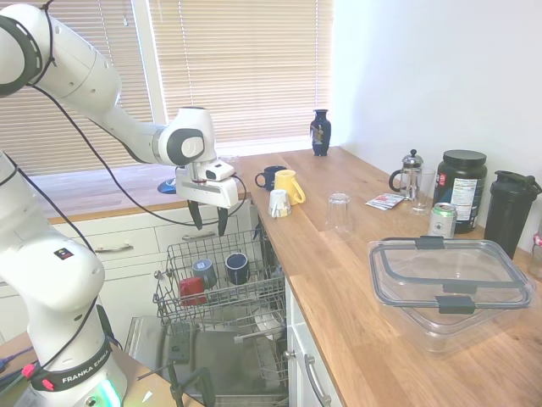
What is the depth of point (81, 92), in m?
0.54
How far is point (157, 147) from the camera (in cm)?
74.2
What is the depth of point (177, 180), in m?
0.93
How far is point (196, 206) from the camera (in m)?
0.95
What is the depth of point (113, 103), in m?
0.60
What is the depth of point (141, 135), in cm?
76.9
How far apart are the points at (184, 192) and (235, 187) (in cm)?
16.6
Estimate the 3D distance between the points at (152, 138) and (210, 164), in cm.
15.7
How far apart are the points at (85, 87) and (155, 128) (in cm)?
22.7
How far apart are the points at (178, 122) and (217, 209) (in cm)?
25.3
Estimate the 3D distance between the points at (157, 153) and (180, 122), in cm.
8.8
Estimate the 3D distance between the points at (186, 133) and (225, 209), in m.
0.24
